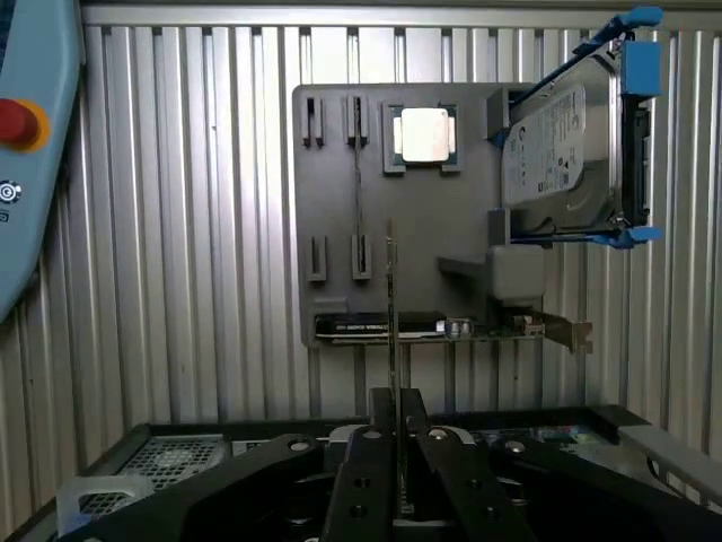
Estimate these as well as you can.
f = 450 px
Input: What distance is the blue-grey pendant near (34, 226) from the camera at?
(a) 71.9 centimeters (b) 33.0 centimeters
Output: b
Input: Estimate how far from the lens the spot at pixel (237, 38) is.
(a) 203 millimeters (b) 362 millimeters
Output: b
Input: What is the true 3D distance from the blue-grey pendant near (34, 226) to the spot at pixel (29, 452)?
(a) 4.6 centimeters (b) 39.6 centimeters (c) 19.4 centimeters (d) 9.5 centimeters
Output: c
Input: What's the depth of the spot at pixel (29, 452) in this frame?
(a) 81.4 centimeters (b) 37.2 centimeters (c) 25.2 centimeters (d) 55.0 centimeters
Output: b
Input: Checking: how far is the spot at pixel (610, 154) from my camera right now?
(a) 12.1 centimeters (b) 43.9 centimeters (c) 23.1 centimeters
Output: c
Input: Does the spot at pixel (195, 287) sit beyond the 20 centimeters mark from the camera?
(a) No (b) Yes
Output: b
